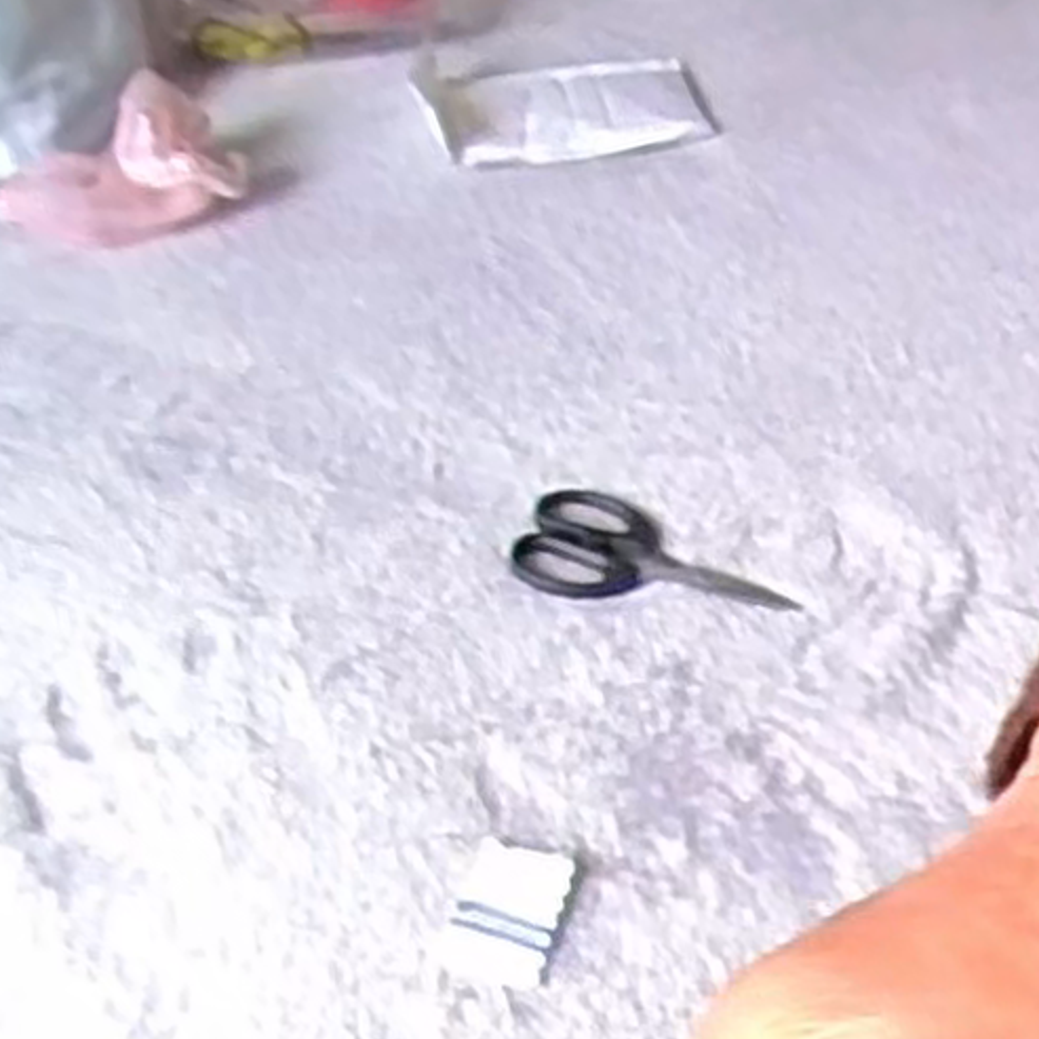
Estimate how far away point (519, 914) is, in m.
0.52
